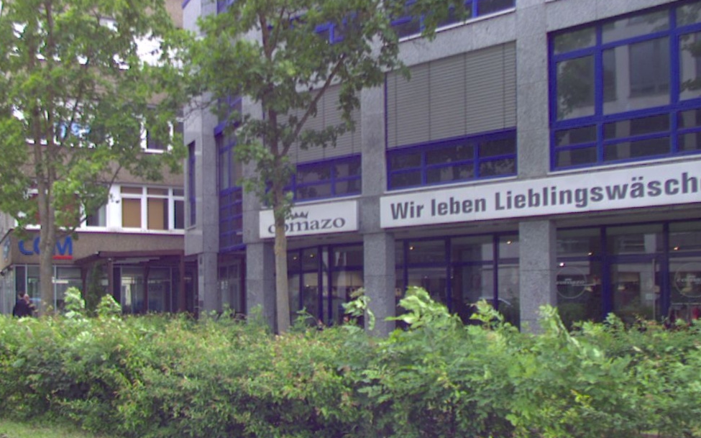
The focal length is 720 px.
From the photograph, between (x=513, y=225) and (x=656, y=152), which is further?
(x=513, y=225)

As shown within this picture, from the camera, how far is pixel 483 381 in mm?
5243

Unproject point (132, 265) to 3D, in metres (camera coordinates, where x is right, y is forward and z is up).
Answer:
(-8.89, 28.44, -1.83)

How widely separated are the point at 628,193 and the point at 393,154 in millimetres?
5231

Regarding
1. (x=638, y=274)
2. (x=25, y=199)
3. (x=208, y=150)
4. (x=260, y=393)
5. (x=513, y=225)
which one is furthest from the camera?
(x=638, y=274)

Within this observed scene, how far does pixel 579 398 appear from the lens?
205 inches

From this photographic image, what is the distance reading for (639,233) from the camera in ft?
56.9

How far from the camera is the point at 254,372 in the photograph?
6.47 meters

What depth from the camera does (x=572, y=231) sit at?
17.9 m

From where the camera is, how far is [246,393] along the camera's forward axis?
619cm

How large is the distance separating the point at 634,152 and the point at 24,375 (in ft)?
37.8

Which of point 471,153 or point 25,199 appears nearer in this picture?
point 471,153

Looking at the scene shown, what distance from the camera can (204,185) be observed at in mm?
22750

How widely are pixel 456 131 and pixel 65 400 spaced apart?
10890 millimetres

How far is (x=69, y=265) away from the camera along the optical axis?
2729 cm

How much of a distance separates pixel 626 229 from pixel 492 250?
295cm

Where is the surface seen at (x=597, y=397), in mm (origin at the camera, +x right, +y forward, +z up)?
(1658, 5052, -1182)

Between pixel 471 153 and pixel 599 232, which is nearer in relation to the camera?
pixel 471 153

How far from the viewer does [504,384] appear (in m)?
5.13

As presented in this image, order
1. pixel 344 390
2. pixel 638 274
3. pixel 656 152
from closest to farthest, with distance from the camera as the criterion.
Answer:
1. pixel 344 390
2. pixel 656 152
3. pixel 638 274

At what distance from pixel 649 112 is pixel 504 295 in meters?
6.24

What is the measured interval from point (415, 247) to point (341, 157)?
372 cm

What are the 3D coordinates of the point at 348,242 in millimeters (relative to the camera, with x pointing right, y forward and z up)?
(-101, 20289, -646)
